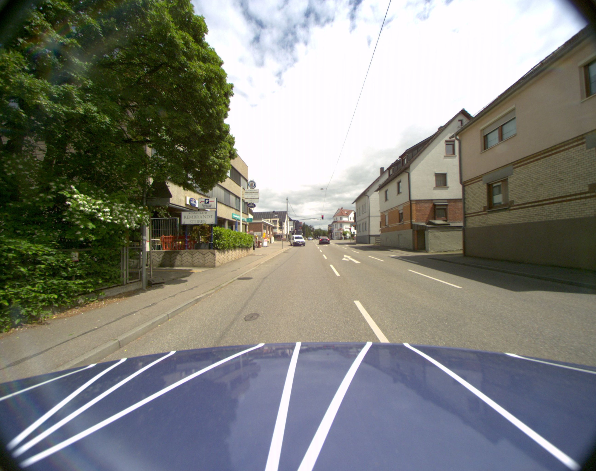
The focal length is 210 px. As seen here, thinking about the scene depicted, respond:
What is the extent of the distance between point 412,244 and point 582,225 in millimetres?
12069

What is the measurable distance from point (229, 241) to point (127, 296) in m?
6.68

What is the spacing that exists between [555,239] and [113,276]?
47.0ft

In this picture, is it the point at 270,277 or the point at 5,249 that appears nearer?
the point at 5,249

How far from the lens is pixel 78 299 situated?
4.05 m

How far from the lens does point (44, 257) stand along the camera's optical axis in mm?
3825

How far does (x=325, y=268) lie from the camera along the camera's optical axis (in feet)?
33.8

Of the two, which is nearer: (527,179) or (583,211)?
(583,211)

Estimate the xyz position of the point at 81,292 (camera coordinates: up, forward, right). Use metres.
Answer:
(-1.13, 4.30, -4.48)

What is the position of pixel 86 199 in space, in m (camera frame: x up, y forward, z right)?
(0.79, 4.40, -4.47)

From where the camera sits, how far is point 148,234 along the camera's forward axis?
6.27m

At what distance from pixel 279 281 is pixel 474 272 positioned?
7656mm

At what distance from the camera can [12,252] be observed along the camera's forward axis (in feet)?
11.1

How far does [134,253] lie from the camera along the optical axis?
5749 mm

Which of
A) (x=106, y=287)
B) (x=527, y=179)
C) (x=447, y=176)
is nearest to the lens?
(x=106, y=287)

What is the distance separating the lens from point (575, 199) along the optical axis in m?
7.25

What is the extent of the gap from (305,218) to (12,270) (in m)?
46.2

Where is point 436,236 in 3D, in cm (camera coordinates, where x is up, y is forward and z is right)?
(9, 1627, 1066)

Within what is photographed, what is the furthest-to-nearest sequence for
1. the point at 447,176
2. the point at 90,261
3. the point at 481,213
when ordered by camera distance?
the point at 447,176 > the point at 481,213 > the point at 90,261

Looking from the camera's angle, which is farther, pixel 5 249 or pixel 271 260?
pixel 271 260

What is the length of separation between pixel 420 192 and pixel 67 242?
21.9 metres

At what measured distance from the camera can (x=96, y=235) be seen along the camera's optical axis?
456 centimetres

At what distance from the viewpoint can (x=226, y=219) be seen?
20881mm
